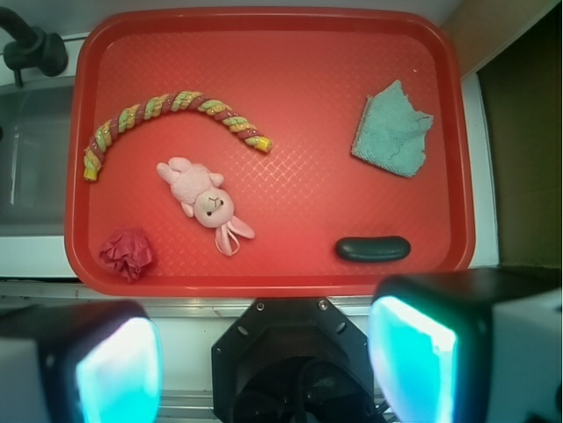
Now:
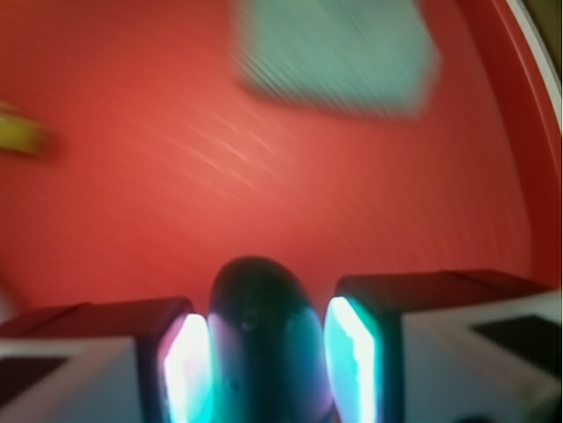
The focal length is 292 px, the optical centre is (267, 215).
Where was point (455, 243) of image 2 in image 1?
[414, 230]
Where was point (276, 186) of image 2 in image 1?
[351, 189]
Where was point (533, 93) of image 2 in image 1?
[459, 180]
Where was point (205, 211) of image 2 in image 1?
[323, 191]
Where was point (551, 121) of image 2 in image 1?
[463, 191]
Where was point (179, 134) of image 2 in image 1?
[321, 161]
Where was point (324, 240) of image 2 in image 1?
[364, 214]
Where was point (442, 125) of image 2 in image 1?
[420, 183]
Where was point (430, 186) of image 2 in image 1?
[409, 205]
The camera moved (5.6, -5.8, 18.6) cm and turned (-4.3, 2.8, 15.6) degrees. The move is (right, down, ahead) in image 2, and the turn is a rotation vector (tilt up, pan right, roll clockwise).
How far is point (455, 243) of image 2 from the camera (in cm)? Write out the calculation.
Same point in image 1: (414, 230)
Lens distortion: too large to triangulate
Estimated depth ≈ 11.6 cm
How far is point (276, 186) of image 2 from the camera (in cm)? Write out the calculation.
Same point in image 1: (351, 189)
Lens distortion: small
Without the rotation = (351, 189) rotated by (4.3, -2.8, -15.6) degrees = (324, 148)
Disparity in x = 324 - 276 = 48 px
Pixels from centre = 324 - 267 = 57 px
Depth = (focal length * move right - pixels from centre * move ahead) / disparity = (292 * 5.6 - 57 * 18.6) / 48 = (1635.2 - 1060.2) / 48 = 575 / 48 = 12.0 cm
